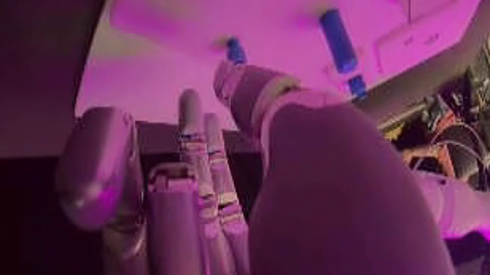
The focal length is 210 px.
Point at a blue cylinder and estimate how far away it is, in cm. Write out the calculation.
Location: (331, 24)
Edge pixels: (328, 12), (350, 72)
Span in pixels = sqrt((350 - 328)**2 + (72 - 12)**2) = 64 px
Actual span ~ 4.2 cm
Distance = focal length * actual span / span in pixels = 210 * 4.2 / 64 = 13.8 cm
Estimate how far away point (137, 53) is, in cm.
12.5
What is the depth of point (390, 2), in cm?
15.7
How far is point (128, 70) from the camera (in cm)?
13.5
